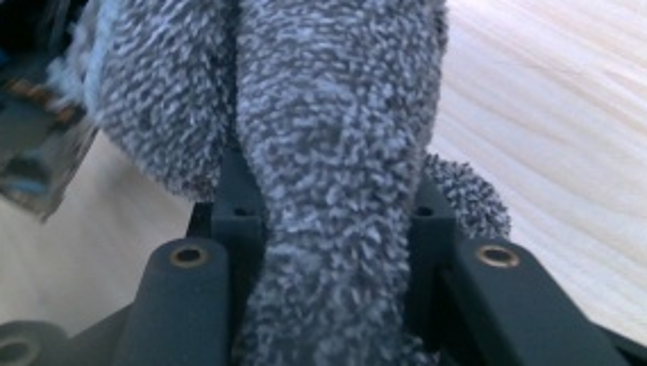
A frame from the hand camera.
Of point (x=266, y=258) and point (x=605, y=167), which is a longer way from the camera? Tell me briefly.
Point (x=605, y=167) is further.
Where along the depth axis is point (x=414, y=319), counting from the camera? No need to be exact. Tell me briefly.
The camera is 8 centimetres from point (x=414, y=319).
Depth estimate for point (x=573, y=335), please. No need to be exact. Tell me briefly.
The camera is 6 centimetres from point (x=573, y=335).
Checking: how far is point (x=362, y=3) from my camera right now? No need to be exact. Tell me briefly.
Its depth is about 8 centimetres.
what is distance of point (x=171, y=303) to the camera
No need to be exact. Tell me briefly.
6 centimetres.
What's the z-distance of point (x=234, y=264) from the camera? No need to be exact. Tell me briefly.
Estimated at 7 centimetres.
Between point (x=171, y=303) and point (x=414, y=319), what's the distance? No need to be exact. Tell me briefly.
It comes to 4 centimetres.
